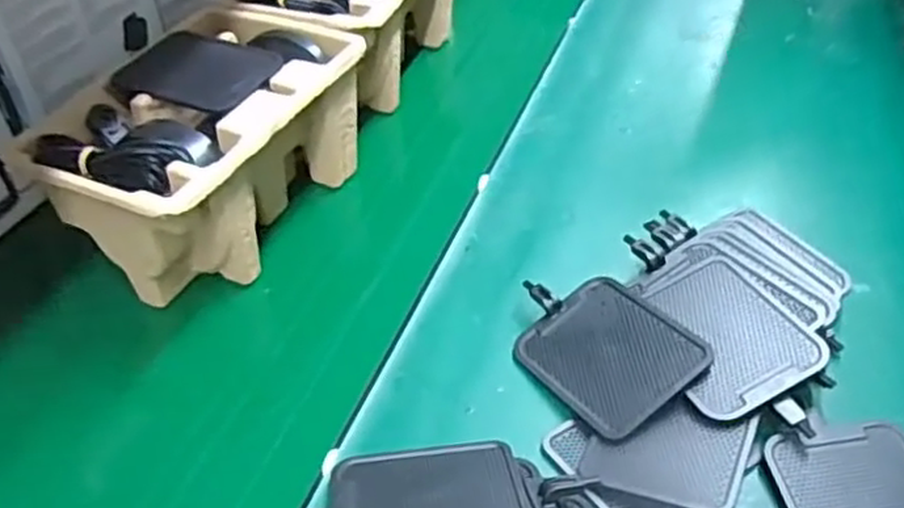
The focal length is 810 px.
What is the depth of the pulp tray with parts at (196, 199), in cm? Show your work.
Opposite edges: (94, 244), (364, 40)
Physical size ≈ 24.2 cm
Size in the image = √((364 - 94)² + (244 - 40)²) = 338 px
Depth = focal length · physical size / size in the image = 810 · 24.2 / 338 = 58.0 cm
